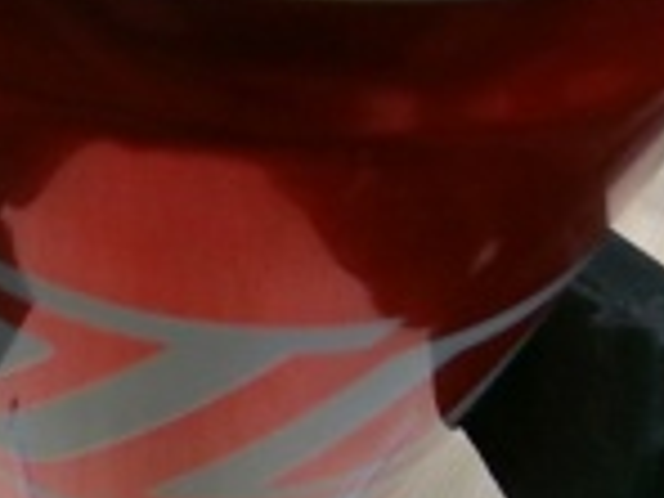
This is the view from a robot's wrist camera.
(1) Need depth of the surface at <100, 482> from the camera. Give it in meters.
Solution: Close to 0.074 m.
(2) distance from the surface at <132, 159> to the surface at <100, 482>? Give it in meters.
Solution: Just about 0.036 m.
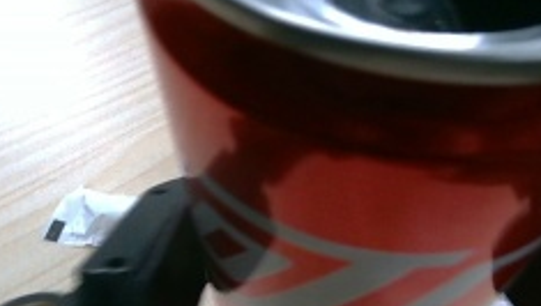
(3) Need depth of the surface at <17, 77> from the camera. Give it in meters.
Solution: Close to 0.252 m.
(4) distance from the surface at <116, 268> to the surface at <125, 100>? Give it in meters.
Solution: Just about 0.180 m.
